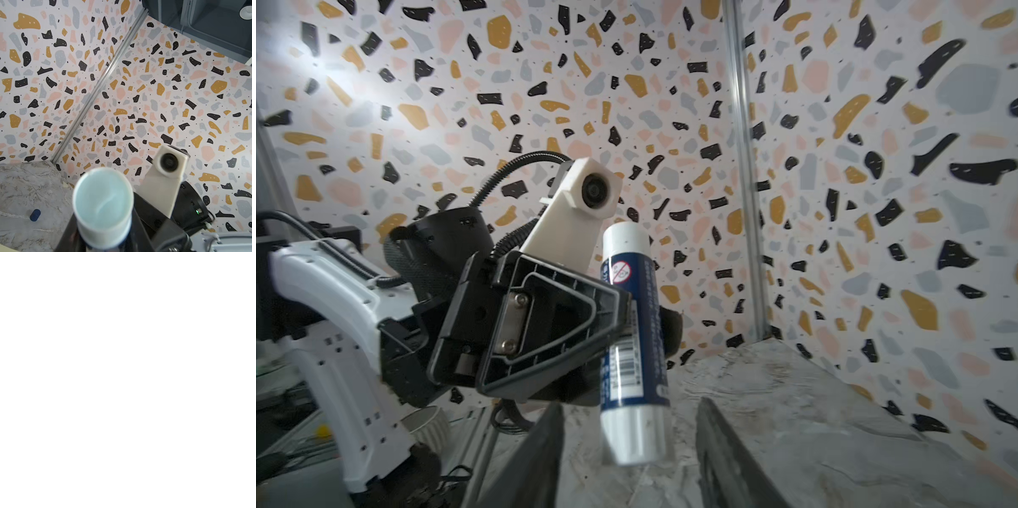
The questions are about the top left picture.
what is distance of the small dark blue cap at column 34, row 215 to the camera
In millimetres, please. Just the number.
414
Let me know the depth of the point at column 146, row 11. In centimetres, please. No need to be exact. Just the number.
79
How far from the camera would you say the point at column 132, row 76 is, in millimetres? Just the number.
791
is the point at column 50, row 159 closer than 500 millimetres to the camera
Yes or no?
no
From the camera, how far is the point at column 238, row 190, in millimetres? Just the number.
636
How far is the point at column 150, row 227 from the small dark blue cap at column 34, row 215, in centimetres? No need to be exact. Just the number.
46
